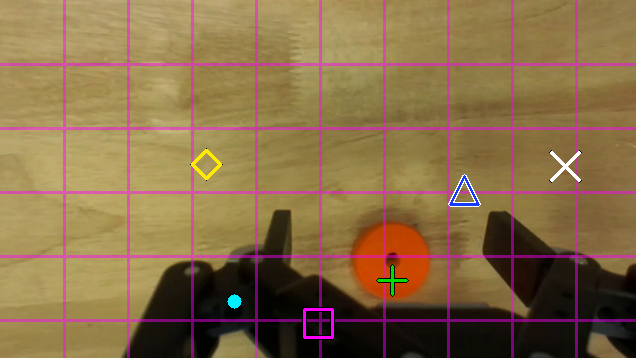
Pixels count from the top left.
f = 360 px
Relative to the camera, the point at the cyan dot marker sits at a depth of 11.2 cm.
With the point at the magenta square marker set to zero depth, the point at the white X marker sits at 10.8 cm.
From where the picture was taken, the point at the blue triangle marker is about 18.6 cm away.
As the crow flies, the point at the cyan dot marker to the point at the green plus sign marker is 9.0 cm.
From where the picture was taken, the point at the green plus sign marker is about 17.7 cm away.
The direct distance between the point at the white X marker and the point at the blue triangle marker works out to 5.6 cm.
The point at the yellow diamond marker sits 17.6 cm from the camera.
